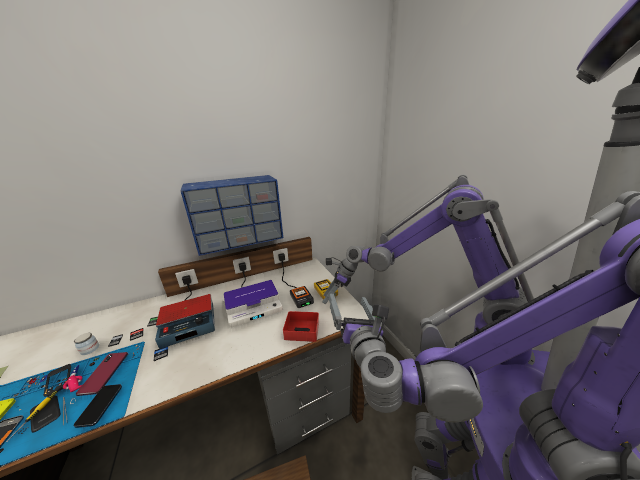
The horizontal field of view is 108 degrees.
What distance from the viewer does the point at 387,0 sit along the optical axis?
1151 mm

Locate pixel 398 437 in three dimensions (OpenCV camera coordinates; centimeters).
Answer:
(41.8, 105.2, 124.1)

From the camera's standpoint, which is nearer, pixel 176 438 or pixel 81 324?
pixel 81 324

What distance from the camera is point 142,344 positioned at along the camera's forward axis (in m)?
0.904

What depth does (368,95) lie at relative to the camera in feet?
4.219

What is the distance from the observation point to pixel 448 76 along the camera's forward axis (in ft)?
3.268

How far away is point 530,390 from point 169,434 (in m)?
1.685

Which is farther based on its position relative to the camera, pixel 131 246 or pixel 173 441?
pixel 173 441

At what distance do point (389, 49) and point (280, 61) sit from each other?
618 mm

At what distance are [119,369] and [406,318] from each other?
1500 millimetres

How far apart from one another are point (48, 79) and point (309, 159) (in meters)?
0.996

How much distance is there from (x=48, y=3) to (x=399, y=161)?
1481 millimetres

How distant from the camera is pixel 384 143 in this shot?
1429 mm

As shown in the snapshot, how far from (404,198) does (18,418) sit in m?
1.717

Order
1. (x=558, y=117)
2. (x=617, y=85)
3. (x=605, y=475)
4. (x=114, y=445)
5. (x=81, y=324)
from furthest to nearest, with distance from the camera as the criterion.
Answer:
(x=114, y=445) > (x=81, y=324) > (x=558, y=117) > (x=617, y=85) > (x=605, y=475)

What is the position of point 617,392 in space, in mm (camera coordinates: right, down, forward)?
(398, 204, 312)

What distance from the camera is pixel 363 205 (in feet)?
5.071

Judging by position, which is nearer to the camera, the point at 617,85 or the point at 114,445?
the point at 617,85

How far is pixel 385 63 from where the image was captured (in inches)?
49.66

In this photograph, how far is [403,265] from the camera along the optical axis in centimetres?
149.9

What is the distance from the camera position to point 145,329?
0.983m

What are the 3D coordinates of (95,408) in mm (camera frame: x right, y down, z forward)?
(-661, 496, 686)

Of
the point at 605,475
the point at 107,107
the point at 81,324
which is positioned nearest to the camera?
the point at 605,475
